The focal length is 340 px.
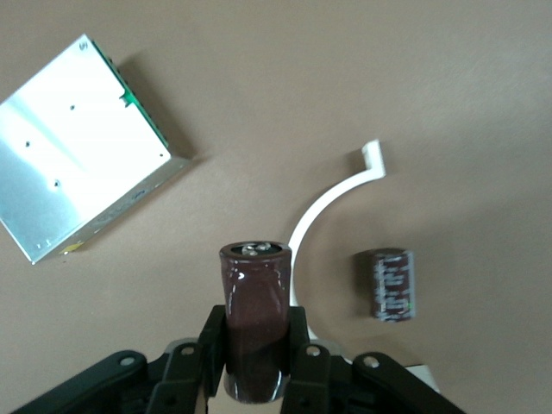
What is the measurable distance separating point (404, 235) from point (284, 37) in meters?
0.171

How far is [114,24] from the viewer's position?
0.831 ft

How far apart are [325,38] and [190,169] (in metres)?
0.140

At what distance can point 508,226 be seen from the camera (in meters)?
0.242

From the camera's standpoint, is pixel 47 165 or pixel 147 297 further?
pixel 147 297

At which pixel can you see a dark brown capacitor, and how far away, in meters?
(256, 315), 0.129 meters

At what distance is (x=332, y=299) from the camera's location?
10.17 inches

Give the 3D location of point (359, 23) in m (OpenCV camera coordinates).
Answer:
(0.058, -0.134, 0.238)

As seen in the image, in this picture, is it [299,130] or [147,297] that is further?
[147,297]

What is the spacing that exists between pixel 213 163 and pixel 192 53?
8.4 cm

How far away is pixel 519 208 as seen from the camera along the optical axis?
0.789ft

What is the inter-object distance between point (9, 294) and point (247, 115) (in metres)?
0.252

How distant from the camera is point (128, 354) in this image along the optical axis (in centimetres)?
11.2

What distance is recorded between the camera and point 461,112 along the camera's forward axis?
0.781 feet

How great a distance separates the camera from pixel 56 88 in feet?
0.726

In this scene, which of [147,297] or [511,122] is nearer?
[511,122]

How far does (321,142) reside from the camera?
248 mm

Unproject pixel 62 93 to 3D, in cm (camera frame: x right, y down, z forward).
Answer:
(-14.4, -7.8, 22.1)
